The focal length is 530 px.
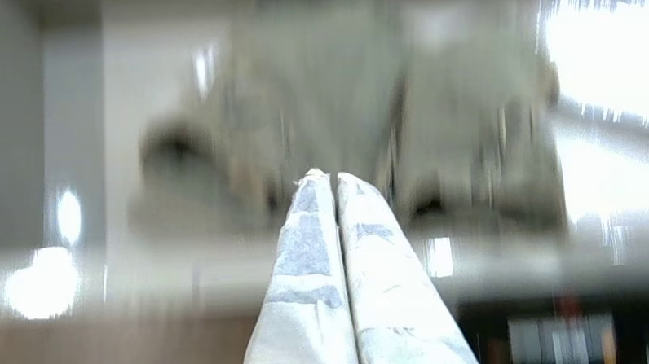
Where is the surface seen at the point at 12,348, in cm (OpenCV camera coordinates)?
(-52.1, 27.7, 83.2)

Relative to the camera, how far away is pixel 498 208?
13.49 inches

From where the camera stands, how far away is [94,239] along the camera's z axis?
50.0 cm

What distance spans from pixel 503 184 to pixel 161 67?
1.190 feet

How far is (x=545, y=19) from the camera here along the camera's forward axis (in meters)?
0.555

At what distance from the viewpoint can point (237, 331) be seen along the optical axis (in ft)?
2.821

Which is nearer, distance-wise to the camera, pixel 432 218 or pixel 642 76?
pixel 432 218

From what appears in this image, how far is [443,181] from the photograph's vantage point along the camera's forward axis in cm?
37.7

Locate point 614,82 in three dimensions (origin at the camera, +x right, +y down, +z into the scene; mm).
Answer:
(276, -94, 536)

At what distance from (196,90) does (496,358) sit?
0.489 meters

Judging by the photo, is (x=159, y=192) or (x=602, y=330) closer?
(x=159, y=192)

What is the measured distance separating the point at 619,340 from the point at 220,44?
59.5cm

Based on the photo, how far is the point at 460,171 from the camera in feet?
1.246

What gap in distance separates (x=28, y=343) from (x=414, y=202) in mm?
764

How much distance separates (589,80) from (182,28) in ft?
1.336

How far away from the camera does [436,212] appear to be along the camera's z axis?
0.363 metres

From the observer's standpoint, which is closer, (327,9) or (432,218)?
(432,218)

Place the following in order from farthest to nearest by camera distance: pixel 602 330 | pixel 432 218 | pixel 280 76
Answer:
1. pixel 602 330
2. pixel 280 76
3. pixel 432 218

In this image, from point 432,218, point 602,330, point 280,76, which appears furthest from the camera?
point 602,330

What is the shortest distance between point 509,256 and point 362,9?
308 mm

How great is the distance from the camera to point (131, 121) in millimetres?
530

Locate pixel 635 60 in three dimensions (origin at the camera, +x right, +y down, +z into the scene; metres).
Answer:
(0.299, -0.116, 0.543)

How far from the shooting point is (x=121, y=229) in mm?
503
